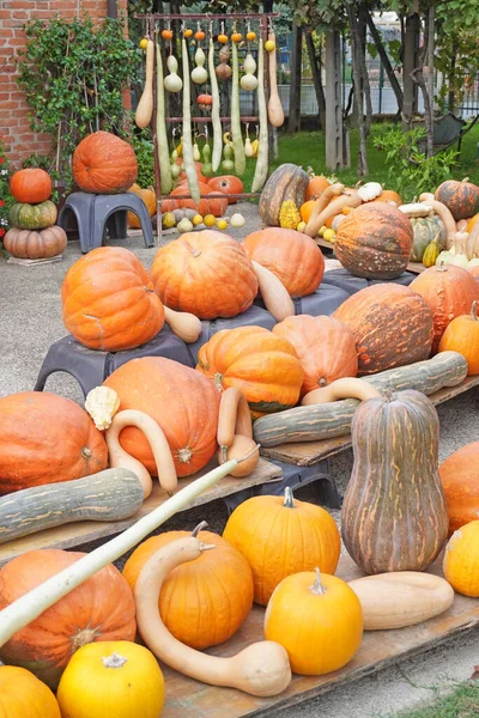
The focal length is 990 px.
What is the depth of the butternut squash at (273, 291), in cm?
516.8
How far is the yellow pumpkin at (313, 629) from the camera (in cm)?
269.9
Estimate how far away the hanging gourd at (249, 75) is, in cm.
936.7
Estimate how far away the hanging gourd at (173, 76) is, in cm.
917.2
